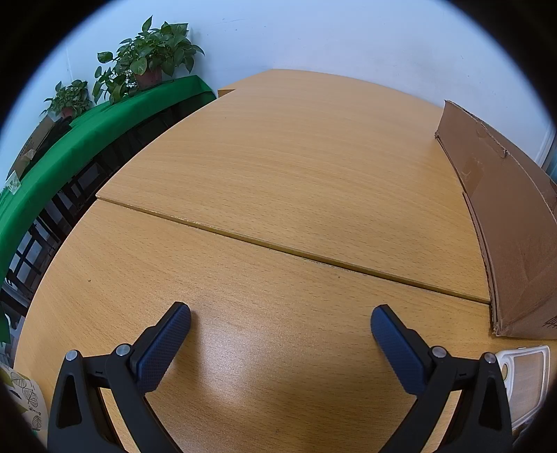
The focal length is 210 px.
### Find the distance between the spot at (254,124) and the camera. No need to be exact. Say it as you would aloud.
twenty-six centimetres

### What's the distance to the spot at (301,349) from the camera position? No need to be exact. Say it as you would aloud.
ten centimetres

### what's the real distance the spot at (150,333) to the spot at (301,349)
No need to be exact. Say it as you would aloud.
eight centimetres

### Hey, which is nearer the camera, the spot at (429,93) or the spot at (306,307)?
the spot at (306,307)

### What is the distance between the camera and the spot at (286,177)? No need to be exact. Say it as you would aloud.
eighteen centimetres

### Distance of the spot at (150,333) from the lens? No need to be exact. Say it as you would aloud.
eight centimetres

